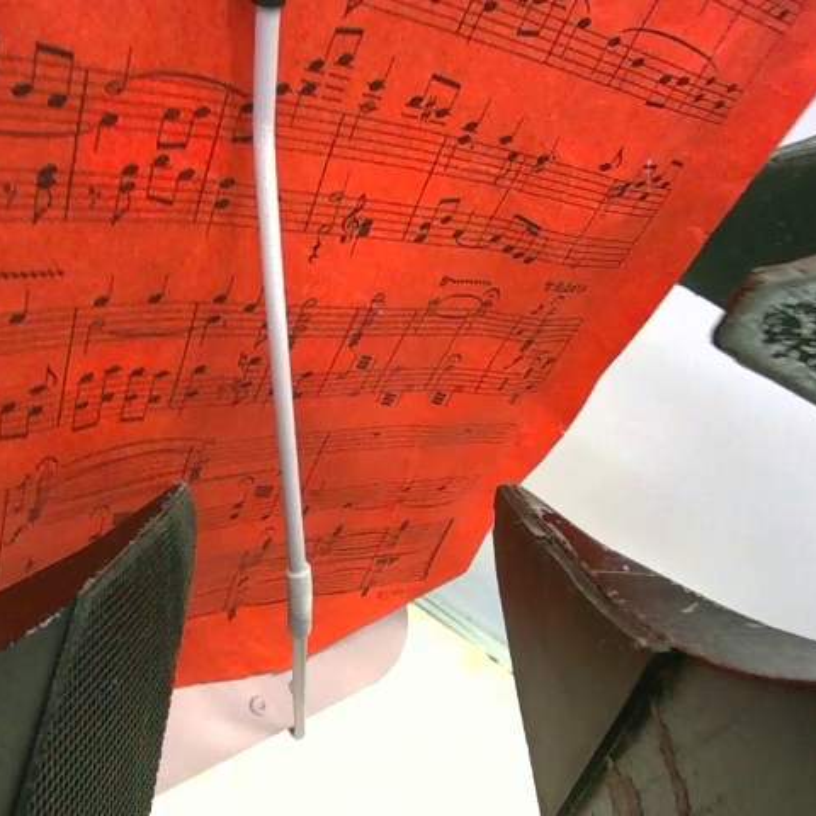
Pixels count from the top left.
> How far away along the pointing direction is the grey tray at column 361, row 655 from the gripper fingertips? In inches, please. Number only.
0.2
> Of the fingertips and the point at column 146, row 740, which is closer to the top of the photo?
the fingertips
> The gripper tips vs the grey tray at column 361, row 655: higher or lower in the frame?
higher
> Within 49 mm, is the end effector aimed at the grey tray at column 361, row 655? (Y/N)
N
